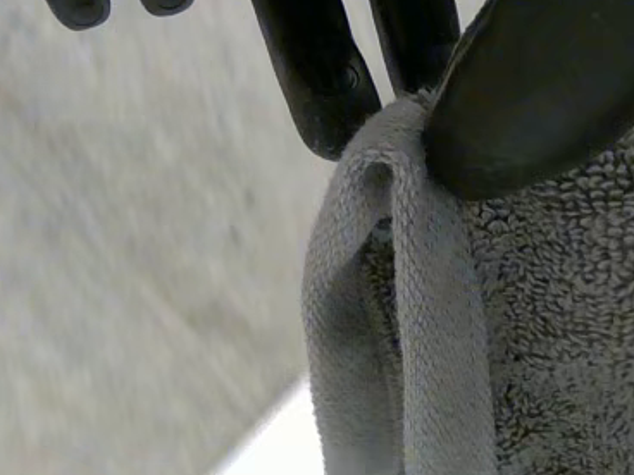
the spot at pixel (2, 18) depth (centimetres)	61.4
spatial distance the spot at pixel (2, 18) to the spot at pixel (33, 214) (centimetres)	18.0
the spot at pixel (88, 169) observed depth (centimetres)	62.4
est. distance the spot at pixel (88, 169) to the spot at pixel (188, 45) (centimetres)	15.9
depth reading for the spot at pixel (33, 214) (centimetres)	60.3
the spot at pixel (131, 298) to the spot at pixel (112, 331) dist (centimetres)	3.2
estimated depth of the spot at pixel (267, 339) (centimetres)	66.4
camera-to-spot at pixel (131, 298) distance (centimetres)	62.4
